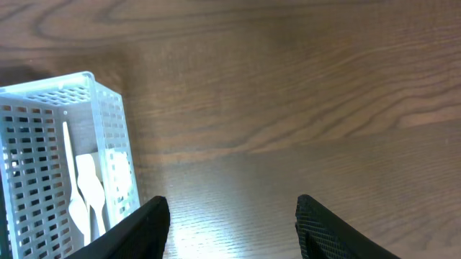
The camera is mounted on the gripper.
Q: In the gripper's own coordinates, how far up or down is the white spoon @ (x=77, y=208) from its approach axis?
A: 0.177m down
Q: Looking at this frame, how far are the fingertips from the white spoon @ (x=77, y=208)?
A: About 0.340m
